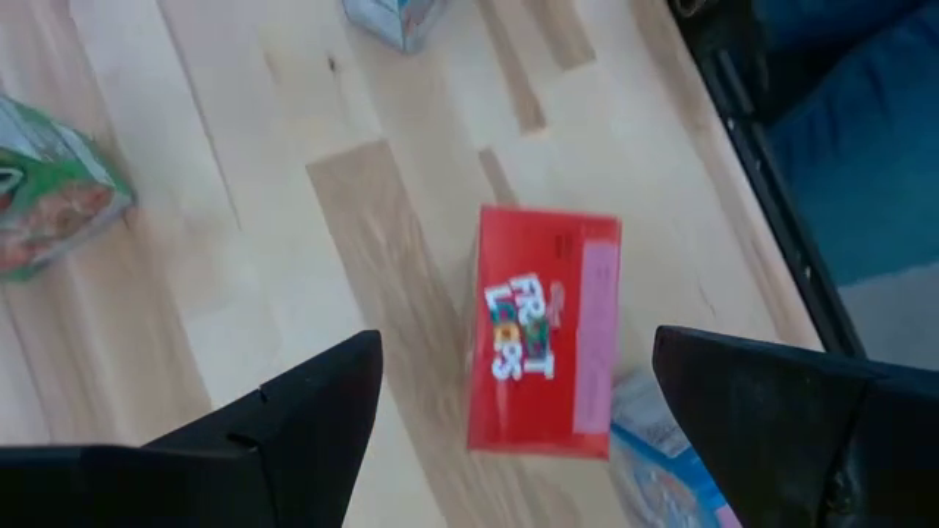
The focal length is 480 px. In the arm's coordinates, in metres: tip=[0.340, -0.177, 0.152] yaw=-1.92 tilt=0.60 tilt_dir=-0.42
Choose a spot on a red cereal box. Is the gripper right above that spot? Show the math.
Red cereal box: pixel (542, 330)
Where the gripper would land: (504, 358)
Error right in the image ≈ 0.011 m
Error up in the image ≈ 0.008 m
Image right, in the arm's axes = (cos(yaw), sin(yaw)) = (cos(-1.92), sin(-1.92)) = (-0.342, -0.940)
Image up, in the arm's axes = (-sin(yaw), cos(yaw)) = (0.940, -0.342)
Move = error right × image right + error up × image up = 0.011 × (-0.342, -0.940) + 0.008 × (0.940, -0.342) = (0.004, -0.013) m
Target = tip + move = (0.340, -0.177) + (0.004, -0.013) = (0.344, -0.190) m
Length of the move = √(0.004² + (-0.013)²) = 0.014 m
Lined up (within 0.02 m)? 0.014 < 0.02, so yes
